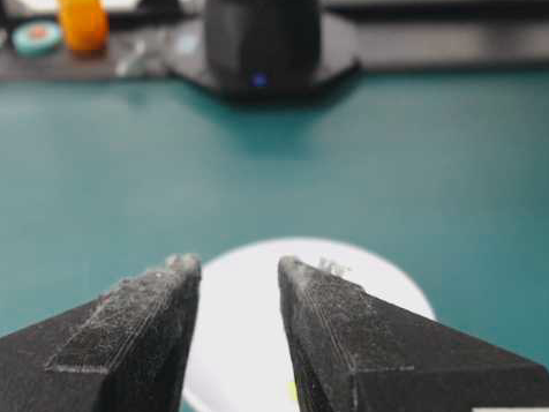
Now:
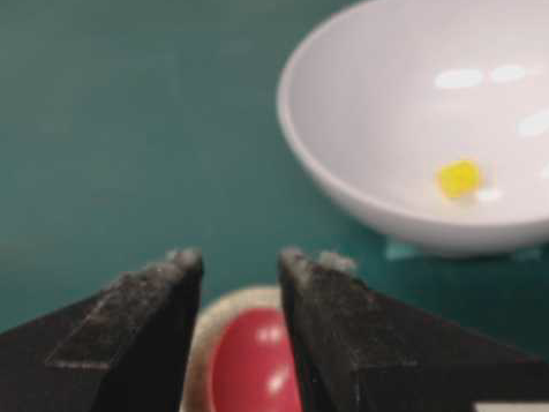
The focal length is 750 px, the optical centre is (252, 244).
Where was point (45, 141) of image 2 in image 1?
out of view
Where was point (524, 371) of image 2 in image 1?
on the gripper
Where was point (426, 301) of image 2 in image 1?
out of view
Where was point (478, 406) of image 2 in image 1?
on the gripper
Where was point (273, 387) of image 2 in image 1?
out of view
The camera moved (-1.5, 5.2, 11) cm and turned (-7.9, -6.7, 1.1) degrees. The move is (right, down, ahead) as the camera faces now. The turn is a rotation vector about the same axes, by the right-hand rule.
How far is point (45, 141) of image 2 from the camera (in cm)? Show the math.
Same point in image 1: out of view, so can't triangulate
Depth ≈ 42.4 cm
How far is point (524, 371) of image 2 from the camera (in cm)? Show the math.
Same point in image 1: it moves with the camera, so can't triangulate
Depth ≈ 9.0 cm
